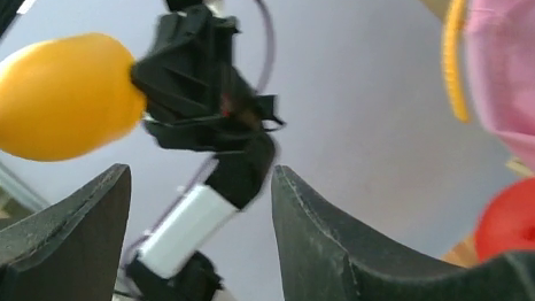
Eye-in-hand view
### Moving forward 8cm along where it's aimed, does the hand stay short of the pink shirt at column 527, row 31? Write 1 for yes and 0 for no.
1

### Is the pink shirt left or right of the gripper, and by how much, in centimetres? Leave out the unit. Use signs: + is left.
-19.7

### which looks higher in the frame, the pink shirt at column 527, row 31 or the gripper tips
the pink shirt at column 527, row 31

